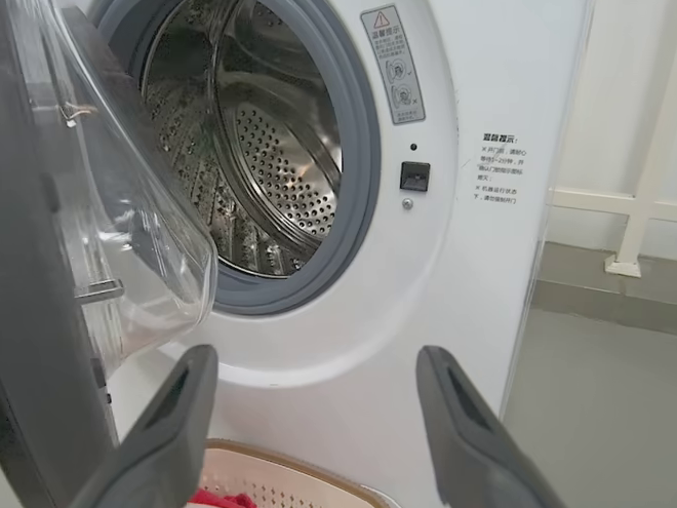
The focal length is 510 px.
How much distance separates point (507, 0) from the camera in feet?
1.120

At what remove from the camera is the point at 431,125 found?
1.319 feet

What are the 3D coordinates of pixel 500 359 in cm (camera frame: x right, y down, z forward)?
(13.3, 8.9, 42.2)

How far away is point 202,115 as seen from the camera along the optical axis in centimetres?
88.2

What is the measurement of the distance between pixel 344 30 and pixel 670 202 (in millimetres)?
1115

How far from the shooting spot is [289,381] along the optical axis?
0.528 m

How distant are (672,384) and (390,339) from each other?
79.3cm

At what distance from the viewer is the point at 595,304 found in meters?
1.186

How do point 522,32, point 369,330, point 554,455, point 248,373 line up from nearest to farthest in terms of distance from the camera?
point 522,32 → point 369,330 → point 248,373 → point 554,455

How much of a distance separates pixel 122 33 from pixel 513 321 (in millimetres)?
447

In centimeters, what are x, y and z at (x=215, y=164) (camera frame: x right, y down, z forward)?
(-21.8, -15.5, 89.5)

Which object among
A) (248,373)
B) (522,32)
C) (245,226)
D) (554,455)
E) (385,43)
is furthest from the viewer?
(245,226)

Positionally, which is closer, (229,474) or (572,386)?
(229,474)

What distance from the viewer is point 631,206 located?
1.236m

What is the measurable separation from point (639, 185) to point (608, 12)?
38.8 centimetres

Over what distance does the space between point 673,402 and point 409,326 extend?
2.455ft

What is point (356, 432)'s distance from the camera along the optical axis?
1.680ft

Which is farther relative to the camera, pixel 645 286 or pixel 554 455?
pixel 645 286

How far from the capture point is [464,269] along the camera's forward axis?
40.8 centimetres

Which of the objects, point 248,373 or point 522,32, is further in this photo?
point 248,373

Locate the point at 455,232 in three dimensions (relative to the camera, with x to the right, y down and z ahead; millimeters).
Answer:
(89, -15, 401)

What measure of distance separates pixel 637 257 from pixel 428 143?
117.0 cm

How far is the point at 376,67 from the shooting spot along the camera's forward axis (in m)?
0.404
